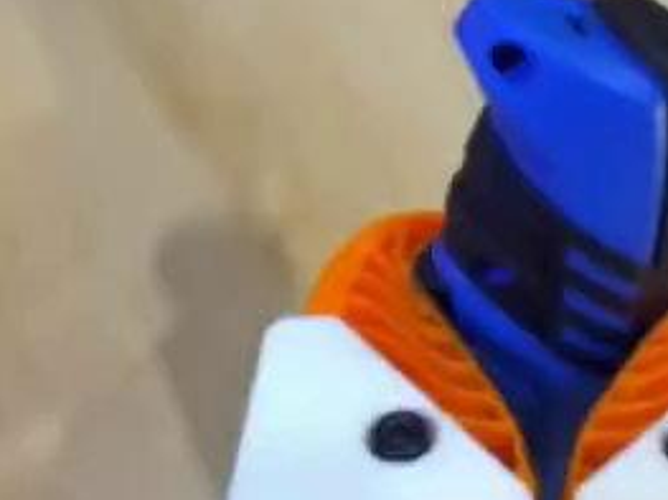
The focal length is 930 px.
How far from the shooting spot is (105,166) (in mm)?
295

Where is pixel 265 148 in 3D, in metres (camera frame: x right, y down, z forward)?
(-0.022, -0.035, 0.325)

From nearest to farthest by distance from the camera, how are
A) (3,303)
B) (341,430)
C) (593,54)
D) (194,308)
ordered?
(593,54), (341,430), (3,303), (194,308)

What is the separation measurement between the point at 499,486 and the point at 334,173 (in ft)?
0.64

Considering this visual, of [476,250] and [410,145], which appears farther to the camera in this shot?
[410,145]

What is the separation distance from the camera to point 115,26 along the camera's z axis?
304 mm

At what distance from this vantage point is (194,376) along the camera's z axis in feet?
0.98

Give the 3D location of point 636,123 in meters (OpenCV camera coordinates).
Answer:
(0.049, -0.021, 0.145)

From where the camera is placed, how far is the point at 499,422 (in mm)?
175

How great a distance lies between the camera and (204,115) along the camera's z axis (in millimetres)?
315

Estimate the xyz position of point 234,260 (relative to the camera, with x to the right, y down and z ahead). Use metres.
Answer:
(-0.030, 0.003, 0.313)

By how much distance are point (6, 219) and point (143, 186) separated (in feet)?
0.13

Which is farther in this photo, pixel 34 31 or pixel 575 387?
pixel 34 31

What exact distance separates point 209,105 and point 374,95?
6.8 centimetres

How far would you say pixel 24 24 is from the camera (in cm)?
28.9

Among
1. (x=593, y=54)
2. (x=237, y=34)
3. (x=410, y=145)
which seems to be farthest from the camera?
(x=410, y=145)

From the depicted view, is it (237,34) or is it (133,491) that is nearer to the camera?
(133,491)

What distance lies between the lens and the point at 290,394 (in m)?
0.18

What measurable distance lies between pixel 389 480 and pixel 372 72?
0.22 metres

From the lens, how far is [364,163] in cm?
34.8

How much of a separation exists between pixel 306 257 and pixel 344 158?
4.1 centimetres

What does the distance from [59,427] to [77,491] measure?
0.02m

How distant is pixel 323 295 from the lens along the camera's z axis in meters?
0.20
